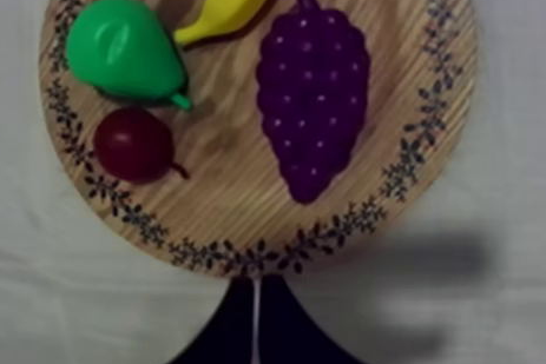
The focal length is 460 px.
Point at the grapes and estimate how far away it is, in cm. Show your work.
Location: (311, 90)
Endpoints: (260, 86), (367, 91)
Apparent size = √((367 - 260)² + (91 - 86)²) = 107 px
Physical size ≈ 6.2 cm
Depth = focal length × physical size / apparent size = 460 × 6.2 / 107 = 26.7 cm
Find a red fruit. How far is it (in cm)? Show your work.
Location: (133, 144)
Endpoints: (108, 172), (159, 121)
Apparent size = √((159 - 108)² + (172 - 121)²) = 72 px
Physical size ≈ 5.0 cm
Depth = focal length × physical size / apparent size = 460 × 5.0 / 72 = 31.9 cm
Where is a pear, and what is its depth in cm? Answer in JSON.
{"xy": [126, 51], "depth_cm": 26.9}
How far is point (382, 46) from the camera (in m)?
0.276
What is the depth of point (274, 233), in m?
0.311
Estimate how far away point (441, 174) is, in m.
0.282
